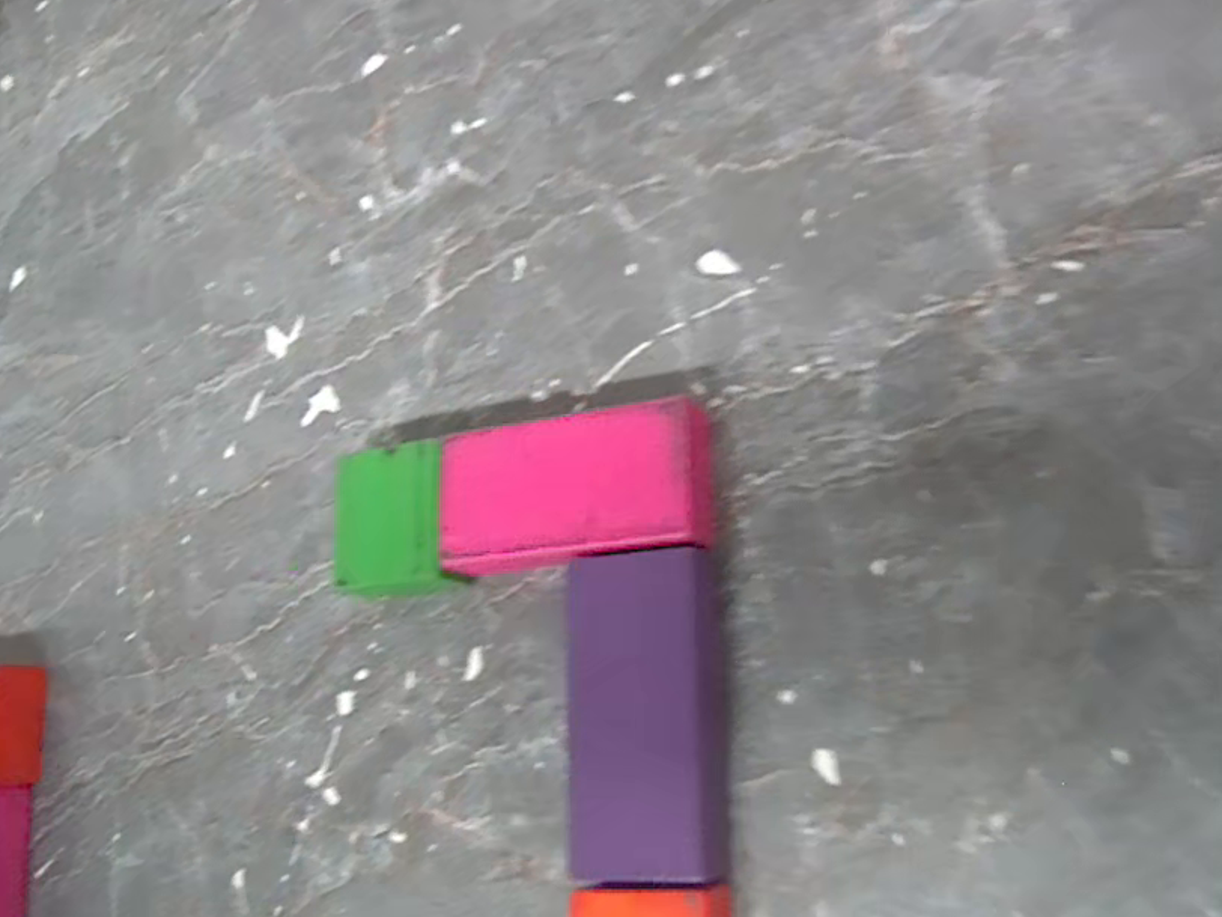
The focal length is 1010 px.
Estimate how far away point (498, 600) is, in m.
0.232
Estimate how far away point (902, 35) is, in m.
0.220
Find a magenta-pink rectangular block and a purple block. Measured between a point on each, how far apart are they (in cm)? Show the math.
Magenta-pink rectangular block: at (593, 482), depth ≈ 21.1 cm
Purple block: at (644, 601), depth ≈ 20.3 cm
Difference in the image plane ≈ 2.5 cm
Depth difference = 21.1 - 20.3 = 0.8 cm
Straight-line distance = √(difference in the image plane² + depth difference²) = √(2.5² + 0.8²) = 2.6 cm
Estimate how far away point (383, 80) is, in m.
0.270
